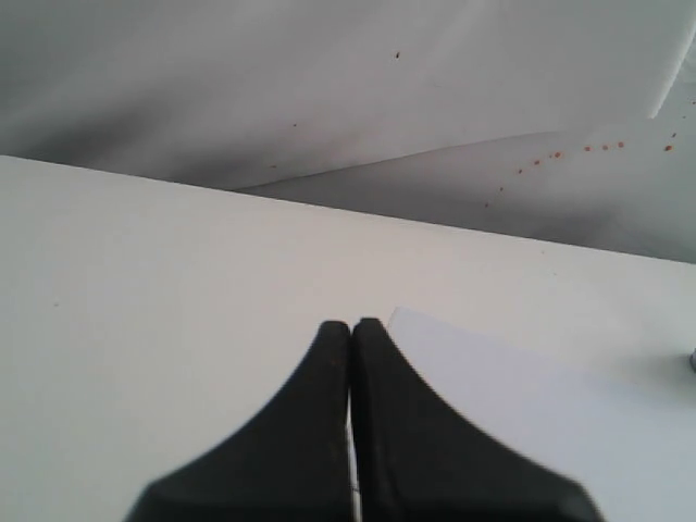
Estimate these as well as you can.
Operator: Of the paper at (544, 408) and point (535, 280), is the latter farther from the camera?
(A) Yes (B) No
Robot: (A) Yes
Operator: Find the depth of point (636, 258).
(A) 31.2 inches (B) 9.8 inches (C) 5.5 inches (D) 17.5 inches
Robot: (A) 31.2 inches
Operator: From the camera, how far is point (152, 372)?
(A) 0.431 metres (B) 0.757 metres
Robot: (A) 0.431 metres
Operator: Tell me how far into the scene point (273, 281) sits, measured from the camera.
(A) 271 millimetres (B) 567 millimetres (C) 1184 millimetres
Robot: (B) 567 millimetres
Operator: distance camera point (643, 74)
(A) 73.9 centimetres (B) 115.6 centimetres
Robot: (A) 73.9 centimetres
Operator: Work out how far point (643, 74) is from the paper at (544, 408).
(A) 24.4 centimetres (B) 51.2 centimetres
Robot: (B) 51.2 centimetres
